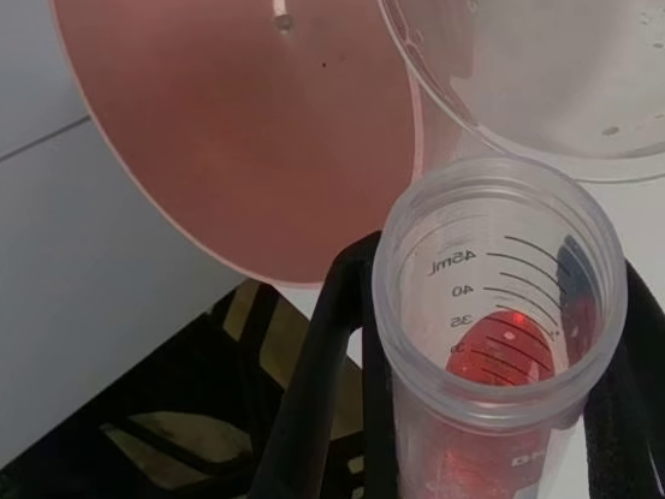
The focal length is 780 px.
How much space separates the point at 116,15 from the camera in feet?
0.928

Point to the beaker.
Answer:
(616, 19)

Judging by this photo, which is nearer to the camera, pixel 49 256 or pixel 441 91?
pixel 441 91

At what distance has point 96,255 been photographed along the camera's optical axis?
0.582 meters

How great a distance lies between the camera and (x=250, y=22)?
30.2 cm

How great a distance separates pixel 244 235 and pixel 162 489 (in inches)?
27.29

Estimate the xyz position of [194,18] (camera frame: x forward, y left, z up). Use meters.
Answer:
(0.297, 0.050, 0.085)

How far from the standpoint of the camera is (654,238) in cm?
25.8

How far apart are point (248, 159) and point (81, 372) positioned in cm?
46.7

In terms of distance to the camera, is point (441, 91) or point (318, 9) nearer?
point (441, 91)

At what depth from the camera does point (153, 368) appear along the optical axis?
1043mm

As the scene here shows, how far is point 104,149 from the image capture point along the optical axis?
494 millimetres

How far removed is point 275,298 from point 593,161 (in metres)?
1.081

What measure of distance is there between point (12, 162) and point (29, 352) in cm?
21.8

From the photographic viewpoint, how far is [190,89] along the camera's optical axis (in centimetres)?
30.3

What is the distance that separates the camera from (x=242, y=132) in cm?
30.8

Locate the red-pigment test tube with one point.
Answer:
[492, 367]

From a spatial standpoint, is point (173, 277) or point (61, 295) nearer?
point (61, 295)

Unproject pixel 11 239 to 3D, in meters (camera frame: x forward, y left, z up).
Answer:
(0.482, 0.188, 0.005)
